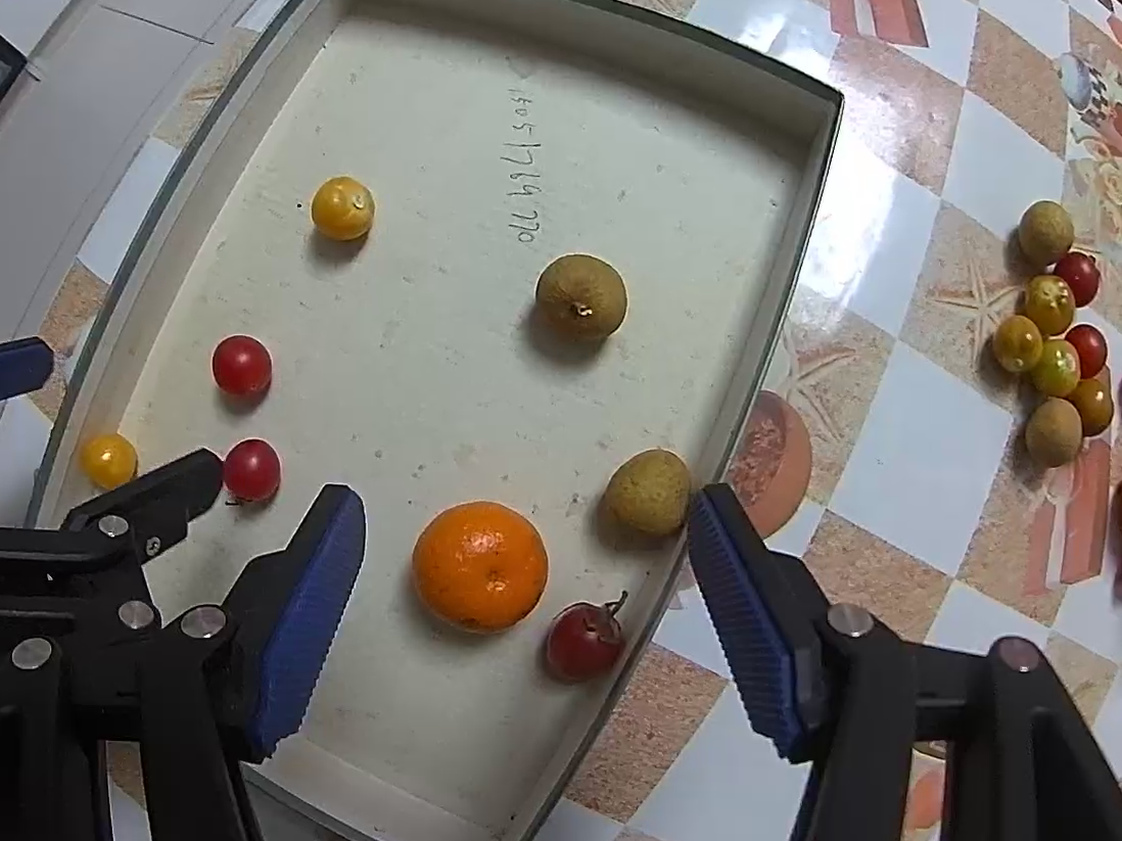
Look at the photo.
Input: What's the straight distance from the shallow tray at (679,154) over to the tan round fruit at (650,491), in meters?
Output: 0.122
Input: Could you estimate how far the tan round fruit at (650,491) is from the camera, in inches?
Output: 6.9
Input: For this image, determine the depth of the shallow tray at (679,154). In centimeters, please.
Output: 22.1
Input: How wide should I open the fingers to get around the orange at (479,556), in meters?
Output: 0.038
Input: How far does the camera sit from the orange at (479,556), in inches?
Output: 6.6
